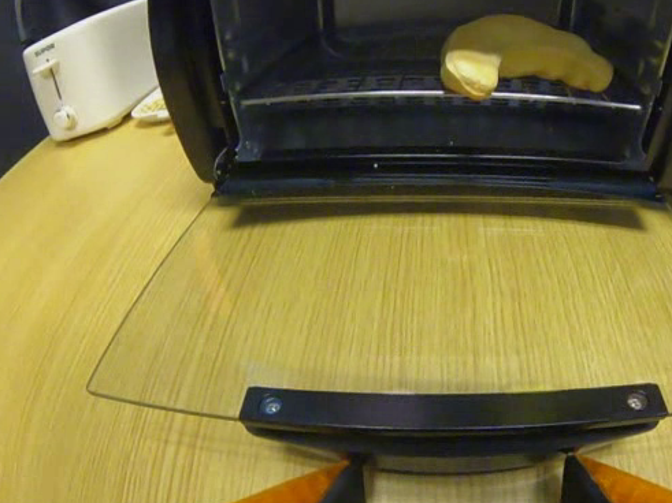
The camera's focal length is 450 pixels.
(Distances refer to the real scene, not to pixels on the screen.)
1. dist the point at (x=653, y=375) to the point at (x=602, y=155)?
Approx. 150 mm
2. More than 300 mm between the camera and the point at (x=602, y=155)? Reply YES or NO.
NO
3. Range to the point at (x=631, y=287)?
Approx. 182 mm
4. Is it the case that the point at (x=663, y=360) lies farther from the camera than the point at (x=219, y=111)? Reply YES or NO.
NO
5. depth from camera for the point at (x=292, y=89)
Approx. 248 mm
